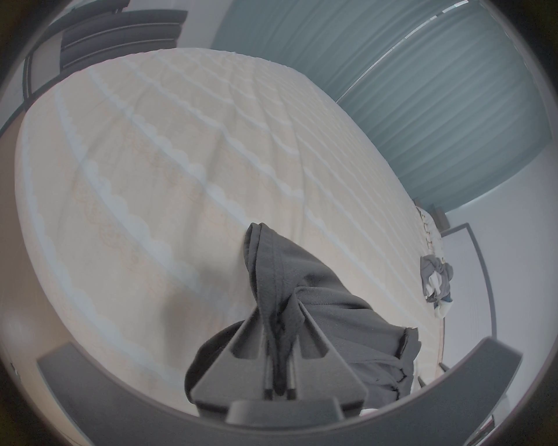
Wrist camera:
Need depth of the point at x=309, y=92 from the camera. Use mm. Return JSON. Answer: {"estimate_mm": 585}
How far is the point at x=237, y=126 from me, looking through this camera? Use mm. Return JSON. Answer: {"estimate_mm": 194}
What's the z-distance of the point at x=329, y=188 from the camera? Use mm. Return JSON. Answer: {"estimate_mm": 264}
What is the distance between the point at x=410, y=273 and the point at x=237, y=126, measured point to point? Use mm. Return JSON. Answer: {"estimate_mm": 632}
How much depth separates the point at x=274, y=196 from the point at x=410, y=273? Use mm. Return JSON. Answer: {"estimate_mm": 213}
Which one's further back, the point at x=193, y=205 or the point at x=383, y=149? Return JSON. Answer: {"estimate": "point at x=383, y=149"}
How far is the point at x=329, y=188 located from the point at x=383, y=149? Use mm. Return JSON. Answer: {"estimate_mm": 1481}
